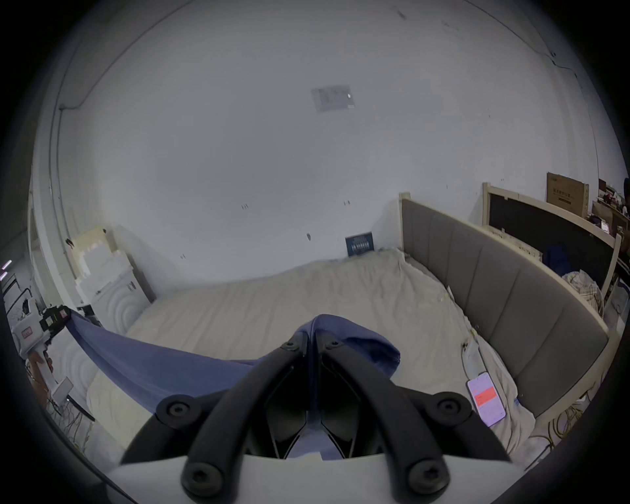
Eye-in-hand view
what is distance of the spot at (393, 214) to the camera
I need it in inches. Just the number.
43.8

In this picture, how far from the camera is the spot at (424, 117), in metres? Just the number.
0.851

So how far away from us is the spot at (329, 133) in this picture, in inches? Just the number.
36.1

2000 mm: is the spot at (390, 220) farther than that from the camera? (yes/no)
no

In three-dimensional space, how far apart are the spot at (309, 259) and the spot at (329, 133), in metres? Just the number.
0.786

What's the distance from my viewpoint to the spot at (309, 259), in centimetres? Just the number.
122.1

